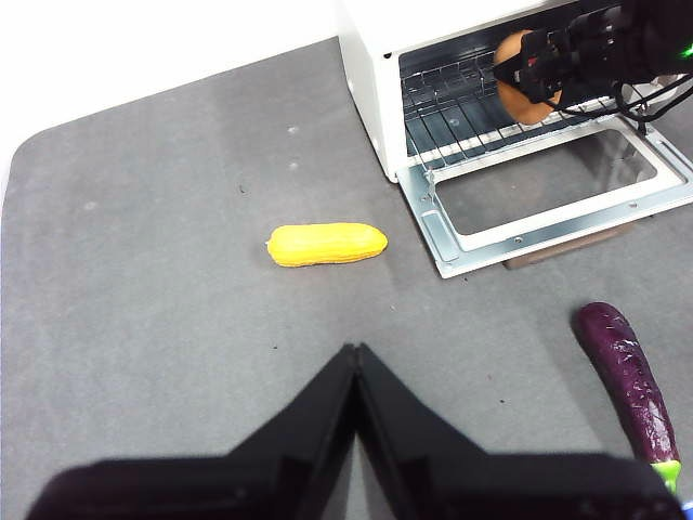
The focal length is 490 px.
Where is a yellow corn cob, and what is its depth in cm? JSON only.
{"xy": [340, 243], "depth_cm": 54.7}
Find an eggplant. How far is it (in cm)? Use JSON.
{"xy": [607, 338], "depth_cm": 43.5}
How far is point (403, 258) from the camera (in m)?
0.56
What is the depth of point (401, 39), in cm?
44.4
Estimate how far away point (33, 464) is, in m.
0.49
